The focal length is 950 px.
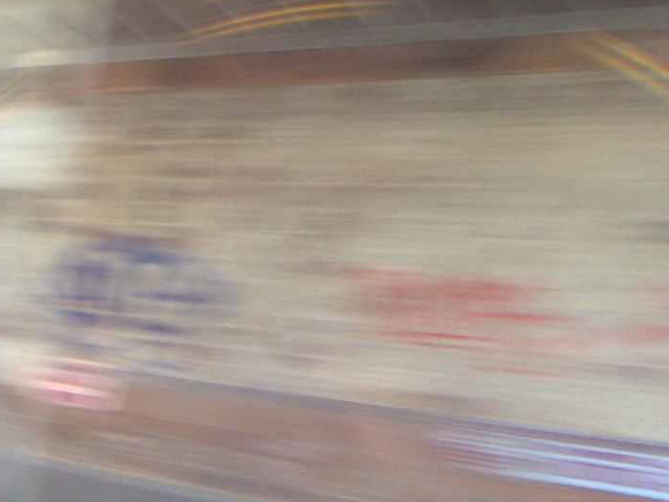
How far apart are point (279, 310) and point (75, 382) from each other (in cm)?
236

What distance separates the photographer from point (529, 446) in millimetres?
8116

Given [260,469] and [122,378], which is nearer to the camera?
[260,469]

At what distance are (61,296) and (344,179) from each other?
10.9 ft

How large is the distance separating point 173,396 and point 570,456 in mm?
3650

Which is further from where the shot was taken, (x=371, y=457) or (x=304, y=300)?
(x=304, y=300)

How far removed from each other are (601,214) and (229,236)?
330 cm

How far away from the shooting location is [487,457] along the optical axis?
8207 millimetres

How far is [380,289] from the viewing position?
29.2ft

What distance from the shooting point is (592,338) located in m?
8.23

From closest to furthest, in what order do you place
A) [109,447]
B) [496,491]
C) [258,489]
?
[496,491], [258,489], [109,447]

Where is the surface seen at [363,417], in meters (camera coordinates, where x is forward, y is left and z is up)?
(8.60, -0.26, -1.43)

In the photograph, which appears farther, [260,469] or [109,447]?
[109,447]

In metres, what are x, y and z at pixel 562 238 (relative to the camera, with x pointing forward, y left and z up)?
(8.43, -1.82, 0.07)

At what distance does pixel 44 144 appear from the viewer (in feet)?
34.1

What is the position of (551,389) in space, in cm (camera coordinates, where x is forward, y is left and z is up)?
(826, -174, -111)

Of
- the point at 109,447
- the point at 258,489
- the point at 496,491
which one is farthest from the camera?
the point at 109,447

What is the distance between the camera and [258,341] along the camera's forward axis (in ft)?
30.1

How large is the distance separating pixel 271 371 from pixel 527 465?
2.45 m

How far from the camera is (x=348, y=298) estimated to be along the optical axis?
8955 millimetres

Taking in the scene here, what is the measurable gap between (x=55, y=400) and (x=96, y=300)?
1125mm

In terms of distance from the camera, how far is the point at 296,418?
8777 millimetres

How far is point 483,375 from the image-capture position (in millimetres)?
8468
